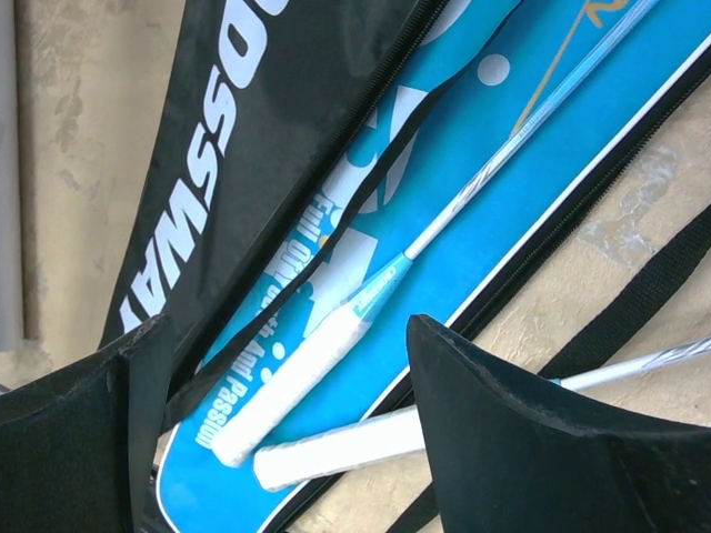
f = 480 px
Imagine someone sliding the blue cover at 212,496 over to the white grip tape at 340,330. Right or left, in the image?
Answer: right
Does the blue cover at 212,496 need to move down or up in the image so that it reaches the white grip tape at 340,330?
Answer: up
